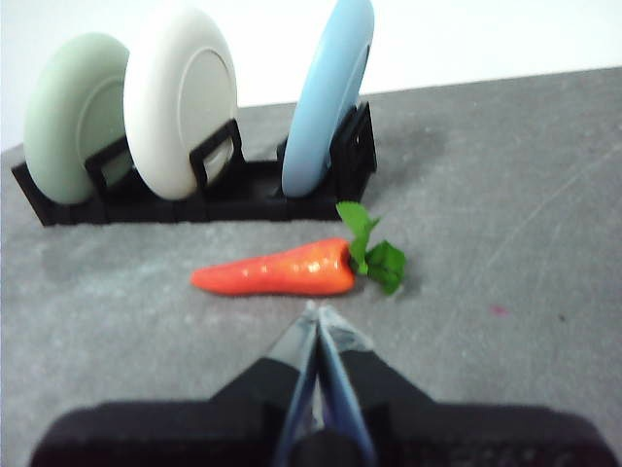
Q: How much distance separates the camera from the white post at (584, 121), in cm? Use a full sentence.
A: I can't spot any white post.
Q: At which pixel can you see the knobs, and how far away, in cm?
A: I can't spot any knobs.
